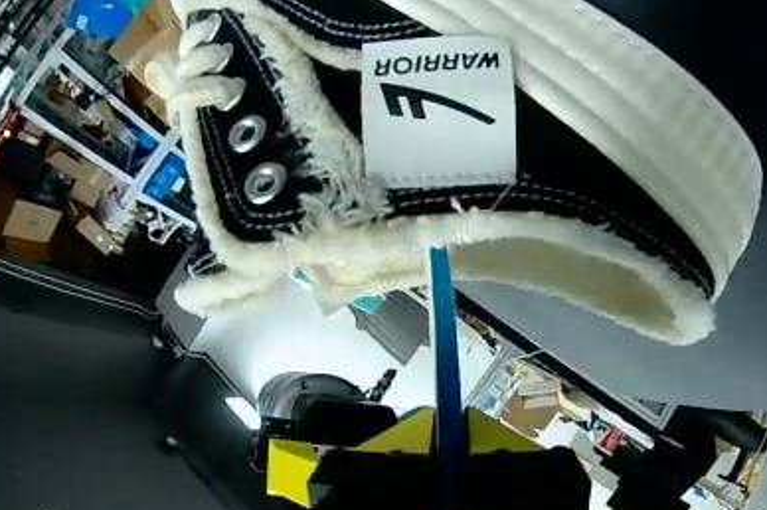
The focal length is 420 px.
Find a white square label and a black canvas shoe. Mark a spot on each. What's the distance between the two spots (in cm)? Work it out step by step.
White square label: at (437, 95), depth ≈ 8.8 cm
Black canvas shoe: at (621, 218), depth ≈ 8.8 cm
Difference across the image ≈ 5.0 cm
Depth difference = 8.8 − 8.8 = 0.0 cm
Distance = √(difference across the image² + depth difference²) = √(5.0² + 0.0²) = 5.0 cm
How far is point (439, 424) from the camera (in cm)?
9.3
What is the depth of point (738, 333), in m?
0.178
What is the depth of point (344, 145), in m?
0.092
